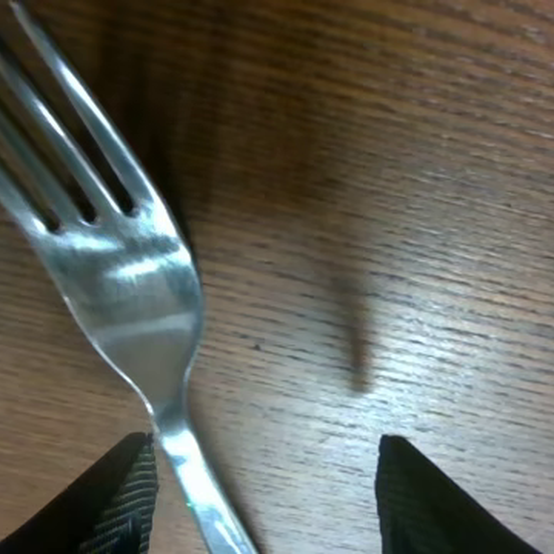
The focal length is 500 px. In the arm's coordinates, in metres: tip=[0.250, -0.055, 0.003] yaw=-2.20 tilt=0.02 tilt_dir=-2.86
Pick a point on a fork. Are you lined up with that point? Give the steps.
Fork: pixel (116, 259)
Spot straight below the gripper: (258, 405)
Error right in the image: about -0.026 m
Error up in the image: about 0.036 m
Image right, in the arm's axes = (cos(yaw), sin(yaw)) = (cos(-2.20), sin(-2.20)) = (-0.589, -0.808)
Image up, in the arm's axes = (-sin(yaw), cos(yaw)) = (0.808, -0.589)
Move = error right * image right + error up * image up = -0.026 * (-0.589, -0.808) + 0.036 * (0.808, -0.589) = (0.044, 0.000) m
New position = tip + move = (0.250, -0.055) + (0.044, 0.000) = (0.294, -0.055) m
Distance to move = sqrt(0.044^2 + 0.000^2) = 0.044 m
Lined up (within 0.02 m)? 0.044 >= 0.02, so no
